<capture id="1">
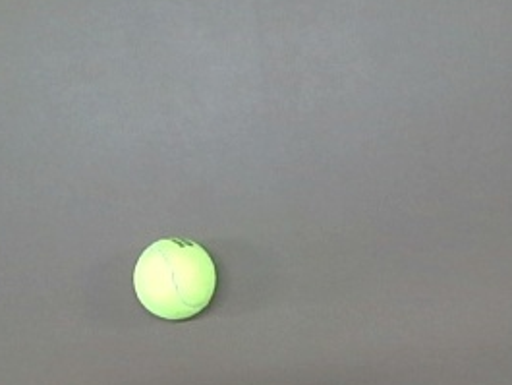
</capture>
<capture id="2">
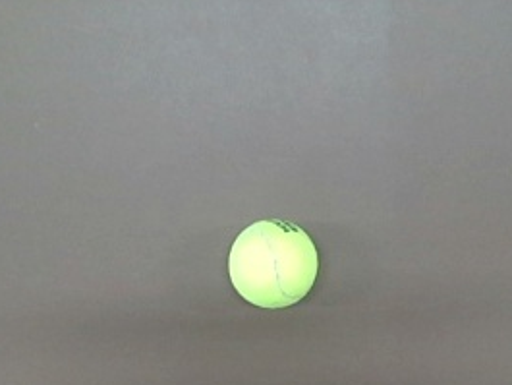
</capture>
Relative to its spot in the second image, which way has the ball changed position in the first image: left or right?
Left

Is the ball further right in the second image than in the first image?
Yes

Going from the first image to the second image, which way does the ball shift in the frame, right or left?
Right

